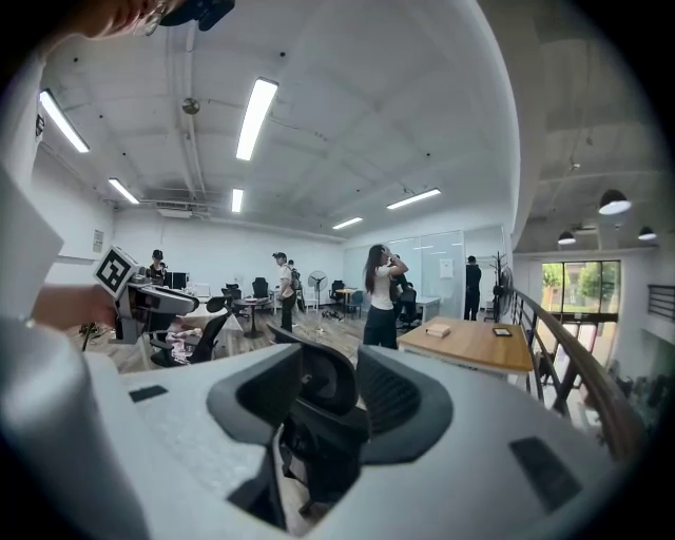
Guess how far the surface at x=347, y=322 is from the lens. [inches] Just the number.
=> 162.9
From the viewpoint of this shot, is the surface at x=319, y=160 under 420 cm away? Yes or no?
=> yes
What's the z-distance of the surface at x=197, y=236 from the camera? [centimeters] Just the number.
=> 379.7
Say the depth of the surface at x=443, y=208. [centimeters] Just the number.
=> 344.1
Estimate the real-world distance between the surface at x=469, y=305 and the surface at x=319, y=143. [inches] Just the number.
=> 185.3
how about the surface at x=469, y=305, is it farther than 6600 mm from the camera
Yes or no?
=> no
